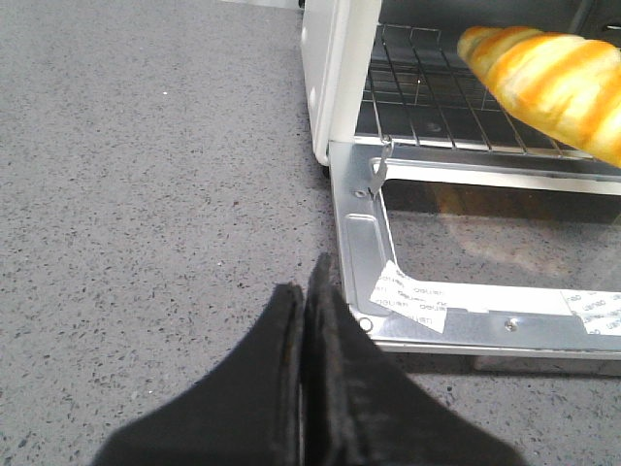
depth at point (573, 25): 435 millimeters
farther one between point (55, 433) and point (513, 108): point (513, 108)
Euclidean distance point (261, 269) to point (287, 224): 45 millimeters
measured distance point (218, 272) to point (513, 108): 211 millimeters
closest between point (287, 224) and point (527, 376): point (527, 376)
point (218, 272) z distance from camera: 287 millimeters
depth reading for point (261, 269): 293 millimeters
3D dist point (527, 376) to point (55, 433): 232 millimeters
